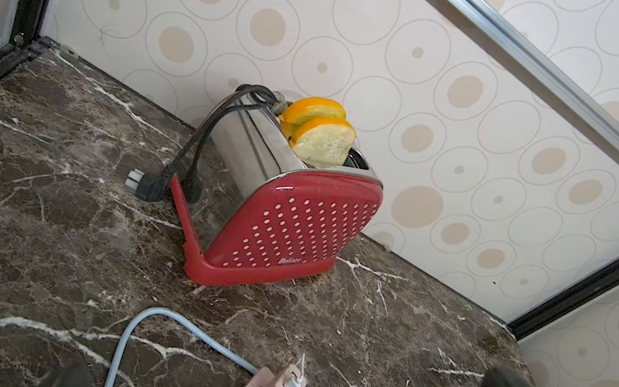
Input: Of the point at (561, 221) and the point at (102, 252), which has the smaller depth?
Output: The point at (102, 252)
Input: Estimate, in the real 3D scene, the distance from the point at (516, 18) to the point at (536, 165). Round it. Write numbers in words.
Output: Eleven inches
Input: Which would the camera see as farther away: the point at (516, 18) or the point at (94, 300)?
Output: The point at (516, 18)
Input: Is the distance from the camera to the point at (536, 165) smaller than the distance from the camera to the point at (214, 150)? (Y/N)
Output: N
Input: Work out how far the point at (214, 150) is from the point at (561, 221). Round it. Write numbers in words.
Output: Twenty-nine inches
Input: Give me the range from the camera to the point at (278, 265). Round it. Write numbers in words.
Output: Twenty-three inches
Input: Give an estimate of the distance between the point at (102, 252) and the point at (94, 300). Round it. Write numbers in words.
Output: Two inches
